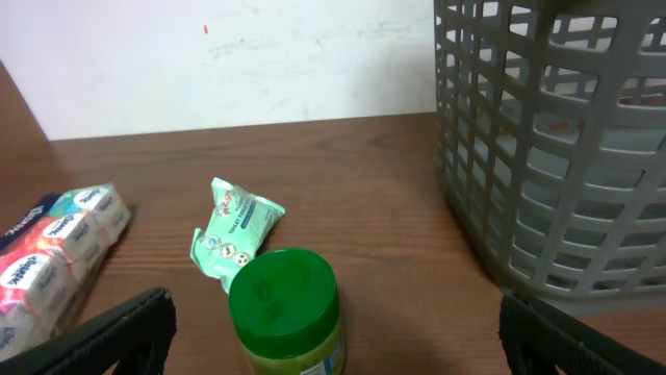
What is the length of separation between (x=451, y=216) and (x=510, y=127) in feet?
0.604

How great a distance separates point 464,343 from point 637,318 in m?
0.133

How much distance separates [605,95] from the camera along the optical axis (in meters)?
0.149

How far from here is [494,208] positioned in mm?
250

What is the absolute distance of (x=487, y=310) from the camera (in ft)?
0.898

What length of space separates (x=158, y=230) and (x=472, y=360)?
349 mm

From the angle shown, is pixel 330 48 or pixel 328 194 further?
pixel 330 48

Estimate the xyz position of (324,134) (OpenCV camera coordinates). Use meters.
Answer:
(-0.018, -0.089, 0.566)

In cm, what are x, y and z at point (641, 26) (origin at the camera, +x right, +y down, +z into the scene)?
(11.8, -6.2, 12.9)

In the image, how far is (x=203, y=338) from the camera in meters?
0.273

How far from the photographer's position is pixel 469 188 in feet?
0.961

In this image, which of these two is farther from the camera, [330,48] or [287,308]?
[330,48]

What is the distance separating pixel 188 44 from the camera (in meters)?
0.546

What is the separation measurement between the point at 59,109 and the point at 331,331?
0.683m

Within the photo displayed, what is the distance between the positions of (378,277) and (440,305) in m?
0.059

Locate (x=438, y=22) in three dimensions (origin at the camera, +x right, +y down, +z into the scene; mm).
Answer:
(93, -148, 301)

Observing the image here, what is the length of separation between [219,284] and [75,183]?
1.132 feet

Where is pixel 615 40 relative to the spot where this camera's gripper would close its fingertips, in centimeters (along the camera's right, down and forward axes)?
(11.5, -9.4, 4.0)

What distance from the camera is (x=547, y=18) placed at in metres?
0.152

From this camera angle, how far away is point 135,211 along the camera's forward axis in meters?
0.428

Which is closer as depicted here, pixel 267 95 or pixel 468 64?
pixel 468 64

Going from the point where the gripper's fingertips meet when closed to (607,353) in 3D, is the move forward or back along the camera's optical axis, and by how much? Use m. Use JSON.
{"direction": "back", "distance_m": 0.037}

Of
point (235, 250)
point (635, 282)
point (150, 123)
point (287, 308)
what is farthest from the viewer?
point (150, 123)

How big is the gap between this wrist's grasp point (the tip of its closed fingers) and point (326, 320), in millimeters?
110

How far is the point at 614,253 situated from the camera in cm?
20.5

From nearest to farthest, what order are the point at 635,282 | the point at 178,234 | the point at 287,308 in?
the point at 287,308 → the point at 635,282 → the point at 178,234

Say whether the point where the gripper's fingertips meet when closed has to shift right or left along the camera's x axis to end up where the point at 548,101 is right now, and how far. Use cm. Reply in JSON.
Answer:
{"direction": "right", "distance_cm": 10.8}
